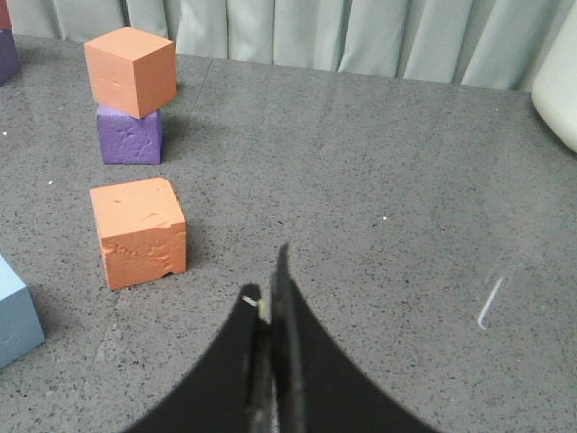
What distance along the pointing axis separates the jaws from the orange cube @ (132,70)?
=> 35.4 cm
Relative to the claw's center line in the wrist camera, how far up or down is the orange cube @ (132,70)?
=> up 1.5 cm
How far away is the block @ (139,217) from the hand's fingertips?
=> 27.0 cm
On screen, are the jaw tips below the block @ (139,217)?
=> yes
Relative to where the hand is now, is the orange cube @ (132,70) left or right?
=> left
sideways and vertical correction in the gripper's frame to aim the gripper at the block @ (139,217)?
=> left 9.8 cm, down 8.0 cm
